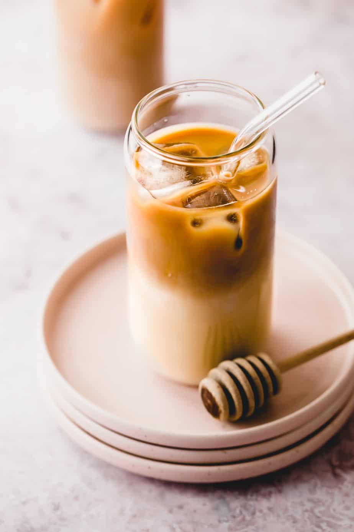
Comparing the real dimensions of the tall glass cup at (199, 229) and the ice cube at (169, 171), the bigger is the tall glass cup.
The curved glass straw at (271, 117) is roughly 0.7cm across.
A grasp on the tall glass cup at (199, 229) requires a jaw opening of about 6.9cm.
